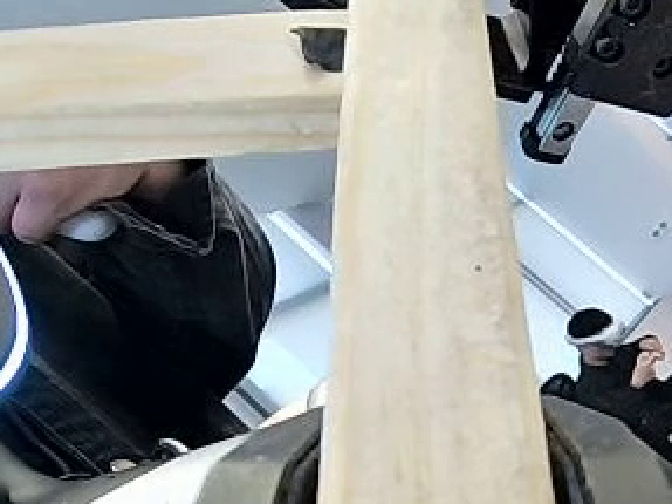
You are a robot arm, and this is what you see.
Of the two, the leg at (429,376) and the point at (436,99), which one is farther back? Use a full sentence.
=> Between the leg at (429,376) and the point at (436,99), the greater distance from the camera belongs to the point at (436,99).
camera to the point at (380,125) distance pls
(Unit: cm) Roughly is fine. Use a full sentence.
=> From where the picture was taken, the point at (380,125) is about 10 cm away.
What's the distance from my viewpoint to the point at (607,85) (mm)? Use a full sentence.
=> The point at (607,85) is at a depth of 188 mm.
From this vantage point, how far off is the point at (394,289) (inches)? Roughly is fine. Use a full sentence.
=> From where the picture was taken, the point at (394,289) is about 3 in away.
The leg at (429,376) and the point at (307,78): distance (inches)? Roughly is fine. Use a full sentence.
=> In the real scene, the leg at (429,376) and the point at (307,78) are separated by 4 in, point to point.
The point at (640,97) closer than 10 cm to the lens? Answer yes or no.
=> No
